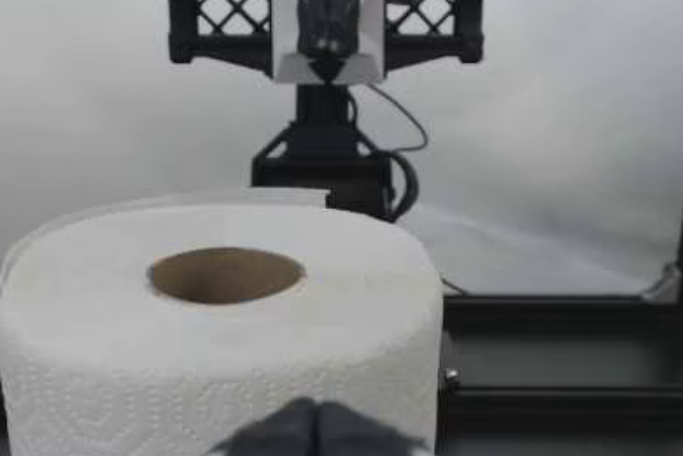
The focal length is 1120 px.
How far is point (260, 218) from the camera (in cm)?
36.4
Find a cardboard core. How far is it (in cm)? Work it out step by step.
Position in the image: (211, 276)
Edge pixels: (149, 276), (303, 276)
Size in pixels = 303 - 149 = 154 px
Real size ≈ 4.5 cm
Depth = focal length * real size / size in pixels = 1120 * 4.5 / 154 = 32.7 cm
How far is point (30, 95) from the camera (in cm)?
86.1
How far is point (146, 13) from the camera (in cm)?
84.3
